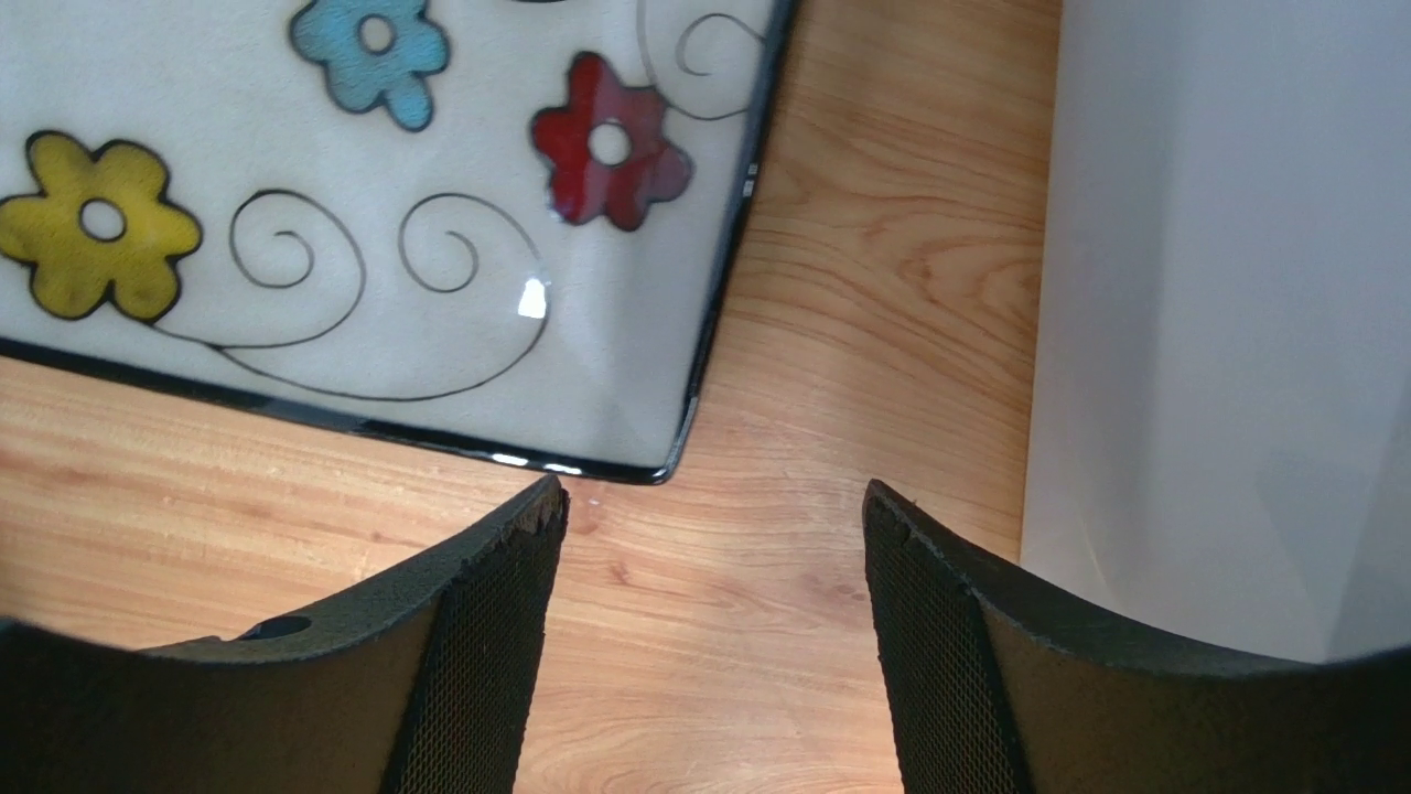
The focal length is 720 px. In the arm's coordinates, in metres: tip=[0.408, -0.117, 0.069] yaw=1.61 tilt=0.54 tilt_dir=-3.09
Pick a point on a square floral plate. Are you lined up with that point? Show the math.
Square floral plate: pixel (375, 207)
Where the gripper would land: (715, 403)
Offset right in the image ≈ -0.084 m
Offset up in the image ≈ 0.054 m
Image right, in the arm's axes = (cos(yaw), sin(yaw)) = (cos(1.61), sin(1.61)) = (-0.039, 0.999)
Image up, in the arm's axes = (-sin(yaw), cos(yaw)) = (-0.999, -0.039)
Move = offset right × image right + offset up × image up = -0.084 × (-0.039, 0.999) + 0.054 × (-0.999, -0.039) = (-0.051, -0.086) m
Target = tip + move = (0.408, -0.117) + (-0.051, -0.086) = (0.357, -0.203) m
Distance to move = √((-0.051)² + (-0.086)²) = 0.100 m
Lined up (within 0.02 m)? 0.100 ≥ 0.02, so no
